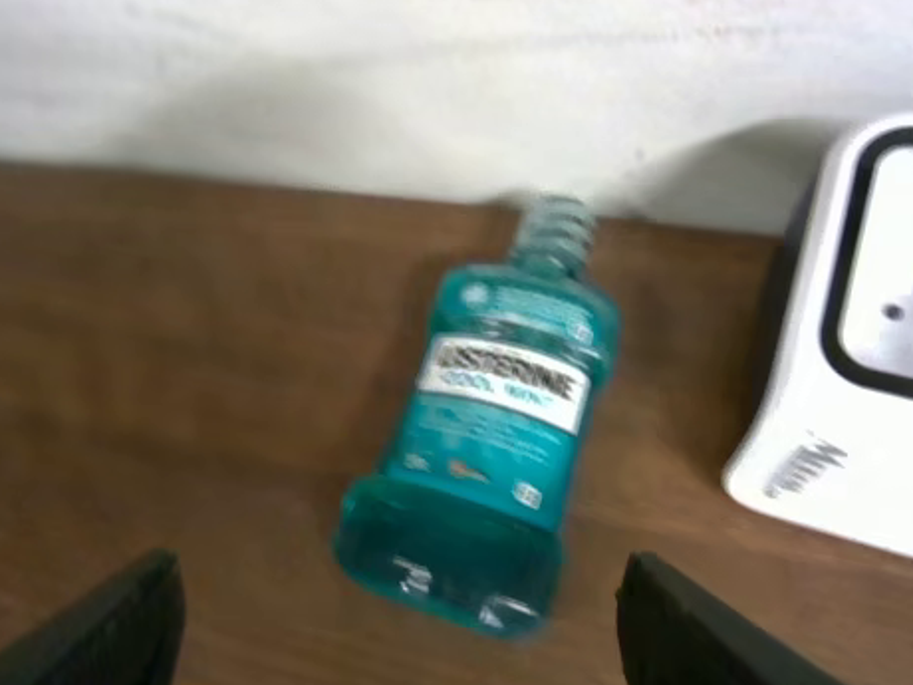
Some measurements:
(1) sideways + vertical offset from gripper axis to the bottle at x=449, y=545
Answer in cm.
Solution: Shift 1.6 cm to the right and 7.4 cm down.
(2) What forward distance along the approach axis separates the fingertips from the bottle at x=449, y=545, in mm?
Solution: The bottle at x=449, y=545: 91 mm.
